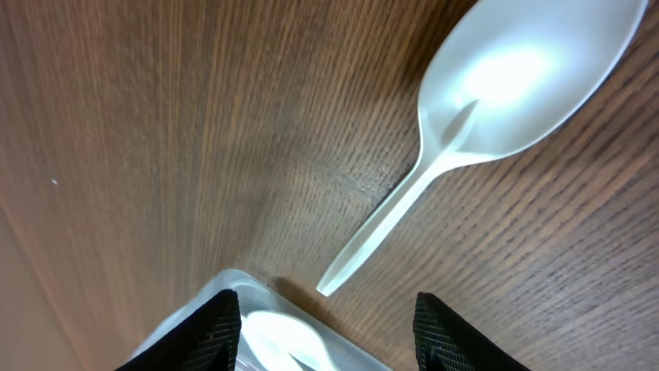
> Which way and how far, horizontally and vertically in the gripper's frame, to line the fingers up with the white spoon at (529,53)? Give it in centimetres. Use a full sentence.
To center the white spoon at (529,53) on the tool axis, the gripper moves 5.3 centimetres to the right and 6.6 centimetres up.
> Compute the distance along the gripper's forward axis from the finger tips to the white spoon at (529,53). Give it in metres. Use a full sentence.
Along where the gripper points, the separation between its tips and the white spoon at (529,53) is 0.022 metres.
